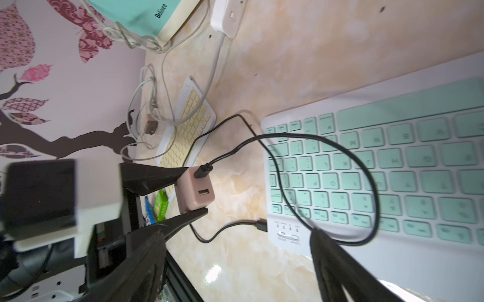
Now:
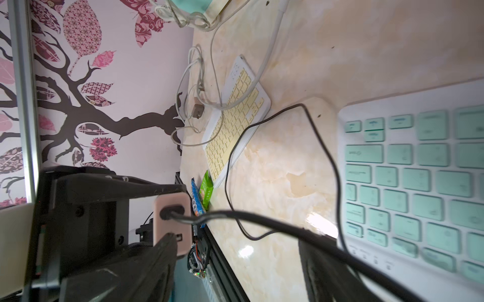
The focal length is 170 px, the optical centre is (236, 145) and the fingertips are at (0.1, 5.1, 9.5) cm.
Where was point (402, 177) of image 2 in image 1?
[299, 163]
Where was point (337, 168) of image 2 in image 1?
[264, 164]
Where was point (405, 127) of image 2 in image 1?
[297, 129]
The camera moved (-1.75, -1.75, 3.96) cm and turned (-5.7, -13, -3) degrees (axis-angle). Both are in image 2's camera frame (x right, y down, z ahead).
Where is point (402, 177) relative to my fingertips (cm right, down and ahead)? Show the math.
Match in image 1: (299, 163)
Lens distortion: small
With the camera's turn undone = (299, 163) rotated by (5.7, 13, 3) degrees = (346, 152)
Shift in x = 346 - 402 = -56 px
Pixels from centre = 346 - 236 = 110 px
Depth = (focal length * move right - pixels from centre * move ahead) / shift = (170 * (-1.75) - 110 * 3.96) / (-56) = (-297.5 - 435.6) / (-56) = -733.1 / (-56) = 13.1 cm
Right of the camera = (x - centre x) * depth / focal length = (402 - 236) * 13.1 / 170 = 12.8 cm
Down from the camera = (y - centre y) * depth / focal length = (177 - 145) * 13.1 / 170 = 2.5 cm
Offset = (right, down, depth) - fingertips = (12.8, 2.5, 13.1) - (0.1, 5.1, 9.5) = (12.7, -2.6, 3.6) cm
Between the fingers? no
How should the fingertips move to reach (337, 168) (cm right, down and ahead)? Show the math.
Match in image 1: (264, 164)
Lens distortion: small
With the camera's turn undone = (264, 164) rotated by (5.7, 13, 3) degrees = (305, 150)
Shift in x = 305 - 337 = -32 px
Pixels from centre = 305 - 236 = 69 px
Depth = (focal length * move right - pixels from centre * move ahead) / shift = (170 * (-1.75) - 69 * 3.96) / (-32) = (-297.5 - 273.24) / (-32) = -570.74 / (-32) = 17.8 cm
Right of the camera ≈ 10.7 cm
Down from the camera ≈ 2.2 cm
Offset = (right, down, depth) - fingertips = (10.7, 2.2, 17.8) - (0.1, 5.1, 9.5) = (10.6, -2.9, 8.3) cm
Between the fingers? no
